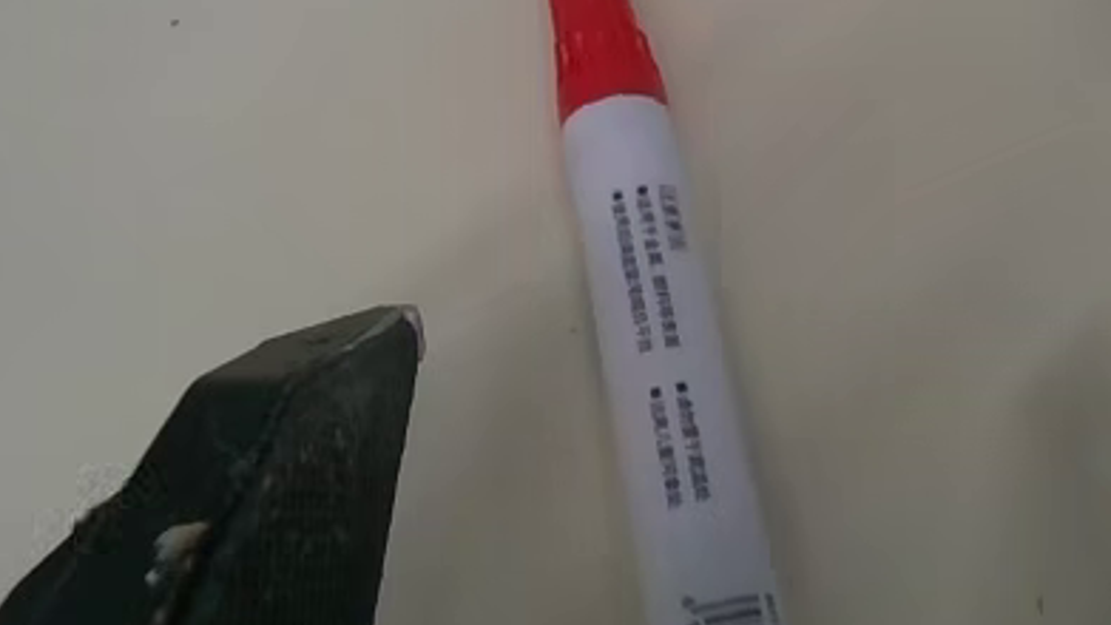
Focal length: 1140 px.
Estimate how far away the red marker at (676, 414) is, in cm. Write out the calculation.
True span ≈ 1.3 cm
Endpoints: (615, 427), (735, 403)
Span in pixels = √((735 - 615)² + (427 - 403)²) = 122 px
Depth = focal length · true span / span in pixels = 1140 · 1.3 / 122 = 12.1 cm
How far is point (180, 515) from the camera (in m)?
0.065
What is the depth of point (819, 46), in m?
0.154
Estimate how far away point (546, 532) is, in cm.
12.7
